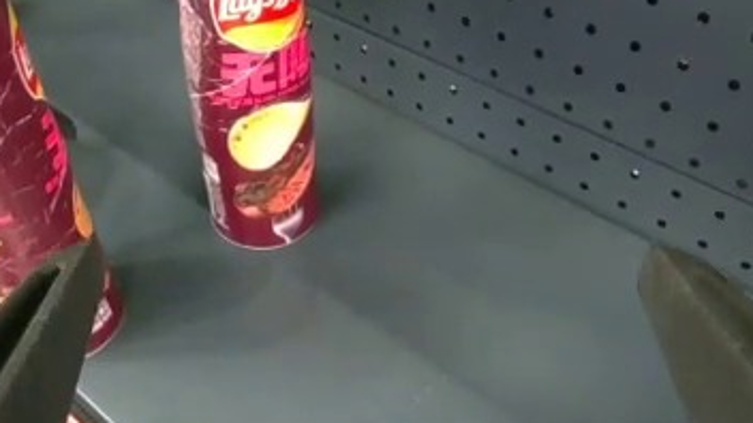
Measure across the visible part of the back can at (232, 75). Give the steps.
Real size ~ 5.8 cm
Endpoints: (188, 78), (312, 71)
Size in pixels = sqrt((312 - 188)**2 + (78 - 71)**2) = 124 px
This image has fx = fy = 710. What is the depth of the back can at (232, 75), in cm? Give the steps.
Depth = focal length * real size / size in pixels = 710 * 5.8 / 124 = 33.2 cm
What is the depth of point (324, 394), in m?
0.345
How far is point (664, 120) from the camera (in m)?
0.361
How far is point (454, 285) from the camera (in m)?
0.388
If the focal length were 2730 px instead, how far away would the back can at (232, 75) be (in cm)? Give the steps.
Depth = focal length * real size / size in pixels = 2730 * 5.8 / 124 = 127.7 cm
